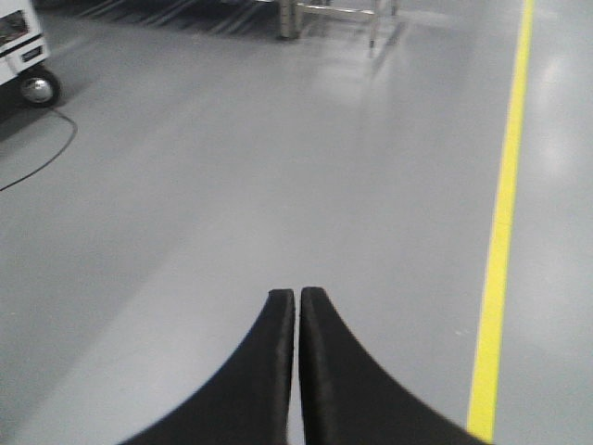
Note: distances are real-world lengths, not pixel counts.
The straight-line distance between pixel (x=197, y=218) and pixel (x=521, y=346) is 107 cm.
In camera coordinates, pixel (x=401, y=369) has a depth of 117 cm.
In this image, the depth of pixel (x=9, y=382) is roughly 117 cm.
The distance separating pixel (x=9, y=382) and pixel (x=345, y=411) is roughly 139 cm.
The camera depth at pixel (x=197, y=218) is 162 cm.
